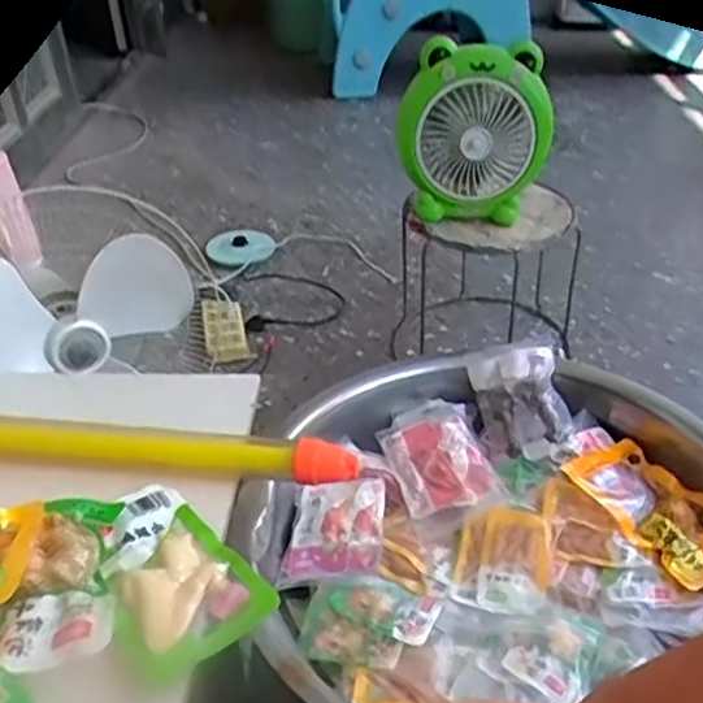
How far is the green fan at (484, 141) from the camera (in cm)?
118.9
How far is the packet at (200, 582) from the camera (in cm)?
45.2
